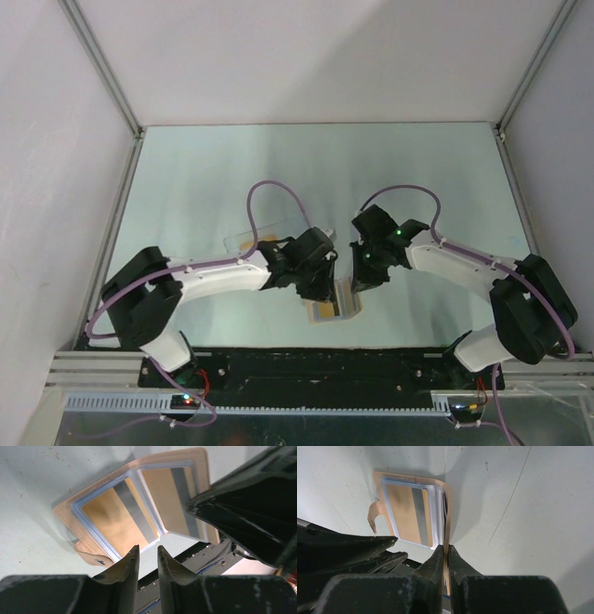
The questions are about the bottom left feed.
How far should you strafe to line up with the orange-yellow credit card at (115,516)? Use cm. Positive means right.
-3.4

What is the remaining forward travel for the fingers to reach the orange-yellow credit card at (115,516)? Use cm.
3.1

